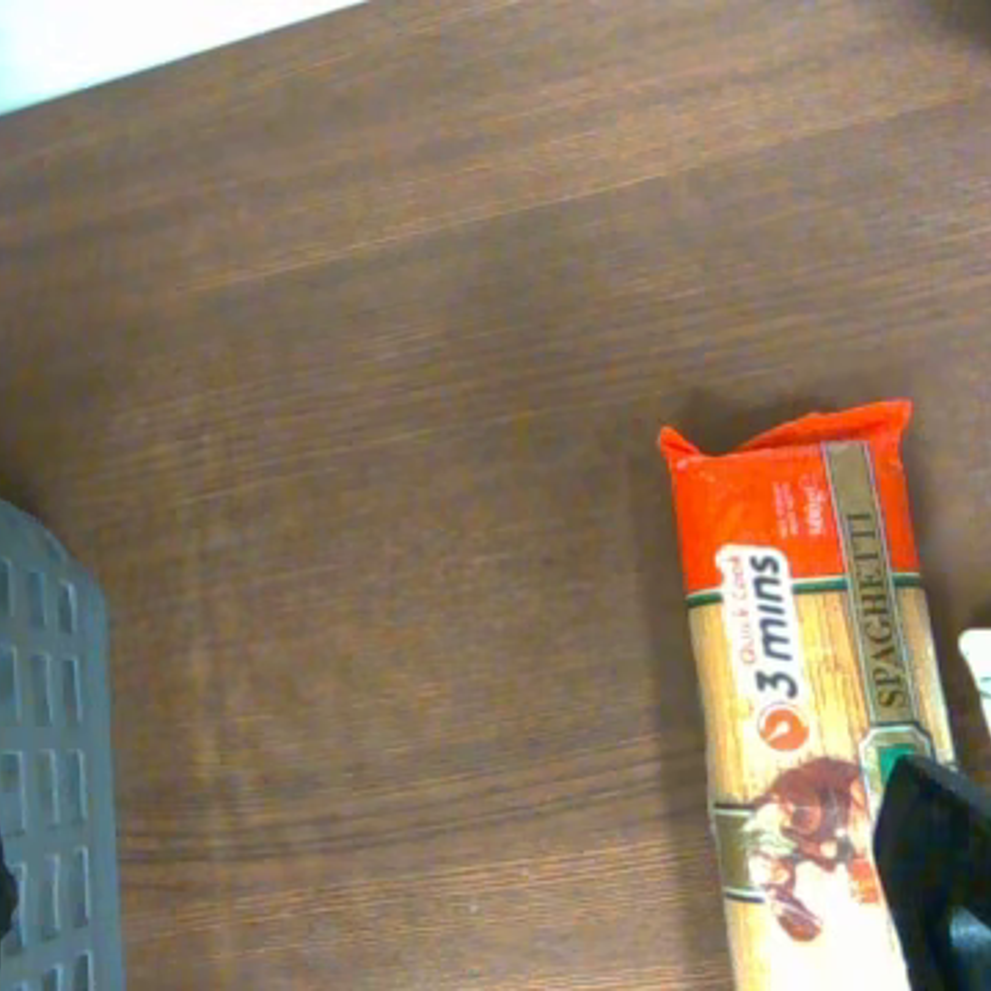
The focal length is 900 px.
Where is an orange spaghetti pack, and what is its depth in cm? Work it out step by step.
Pixel: (799, 549)
Edge pixels: (704, 719), (939, 688)
Apparent size = sqrt((939 - 704)**2 + (719 - 688)**2) = 237 px
Real size ~ 8.1 cm
Depth = focal length * real size / apparent size = 900 * 8.1 / 237 = 30.8 cm
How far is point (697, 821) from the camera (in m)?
0.342
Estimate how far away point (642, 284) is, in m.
0.401
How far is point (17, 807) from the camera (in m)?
0.300
